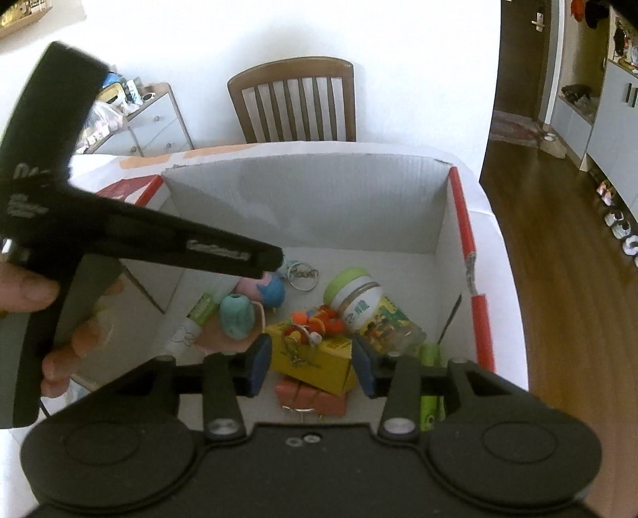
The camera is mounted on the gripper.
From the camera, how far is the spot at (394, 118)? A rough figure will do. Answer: 98 centimetres.
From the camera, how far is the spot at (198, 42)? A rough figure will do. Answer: 81 centimetres.
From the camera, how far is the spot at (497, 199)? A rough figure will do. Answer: 141 centimetres.
